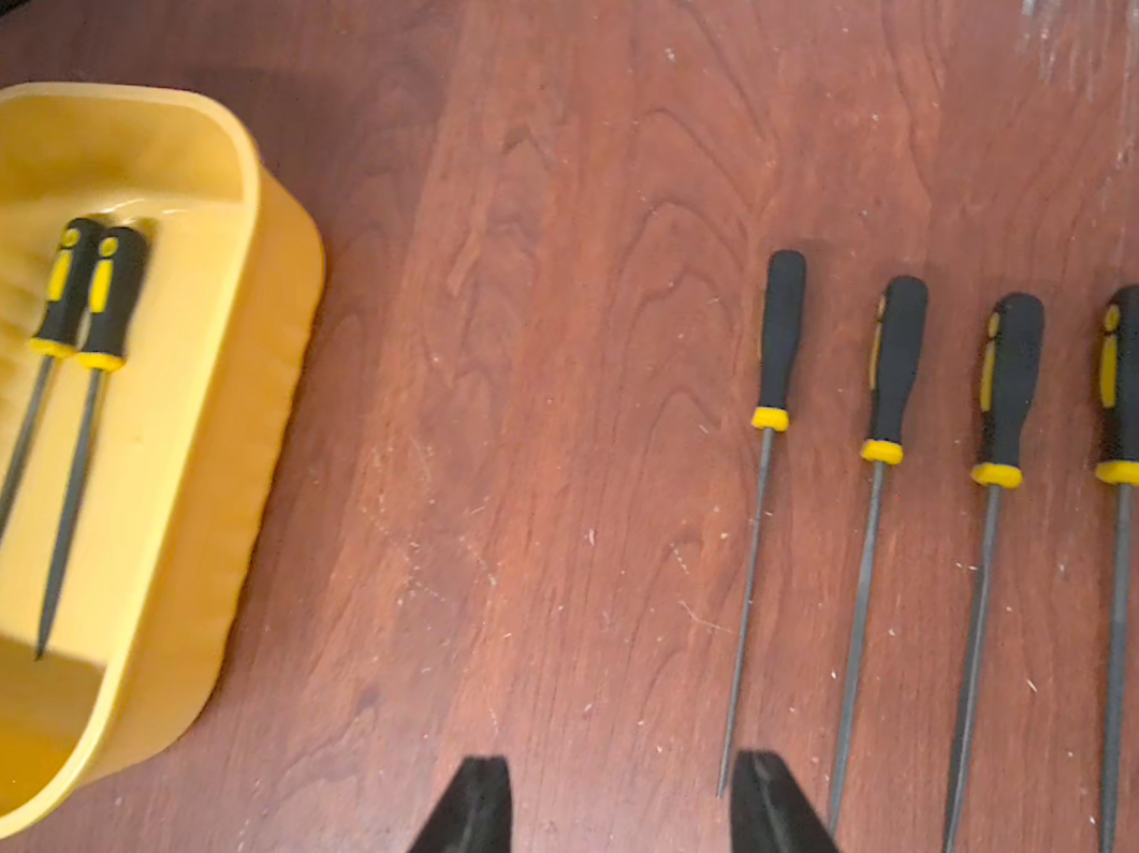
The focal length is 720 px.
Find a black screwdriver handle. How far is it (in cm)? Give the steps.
Location: (1135, 318)
Edges: (1123, 484), (1138, 285)
Apparent span = sqrt((1138 - 1123)**2 + (484 - 285)**2) = 200 px
True span ~ 6.1 cm
Depth = focal length * true span / apparent span = 720 * 6.1 / 200 = 22.0 cm
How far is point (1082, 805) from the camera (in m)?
0.222
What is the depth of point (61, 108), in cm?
28.6
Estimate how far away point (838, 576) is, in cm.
24.8
